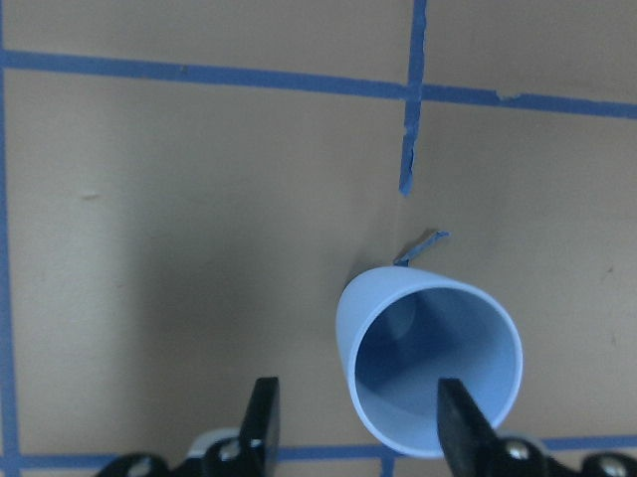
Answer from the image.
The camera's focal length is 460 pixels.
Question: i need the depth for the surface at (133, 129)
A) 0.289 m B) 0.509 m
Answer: A) 0.289 m

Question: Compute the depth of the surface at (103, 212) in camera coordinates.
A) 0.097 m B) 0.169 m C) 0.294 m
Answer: C) 0.294 m

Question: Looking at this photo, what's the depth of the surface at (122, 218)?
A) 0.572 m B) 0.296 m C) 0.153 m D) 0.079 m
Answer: B) 0.296 m

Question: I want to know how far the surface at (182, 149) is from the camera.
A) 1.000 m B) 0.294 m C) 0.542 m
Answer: B) 0.294 m

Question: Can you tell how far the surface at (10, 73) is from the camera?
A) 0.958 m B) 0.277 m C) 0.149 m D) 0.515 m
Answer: B) 0.277 m

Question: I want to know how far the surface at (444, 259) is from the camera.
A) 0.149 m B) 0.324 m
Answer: B) 0.324 m

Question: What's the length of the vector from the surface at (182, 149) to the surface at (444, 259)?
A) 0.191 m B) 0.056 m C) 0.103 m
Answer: A) 0.191 m

